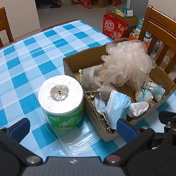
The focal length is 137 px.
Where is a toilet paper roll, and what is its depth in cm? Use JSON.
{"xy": [61, 99], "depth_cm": 27.8}
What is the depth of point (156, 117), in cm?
33.6
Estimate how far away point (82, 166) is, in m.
0.055
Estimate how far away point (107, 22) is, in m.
1.759
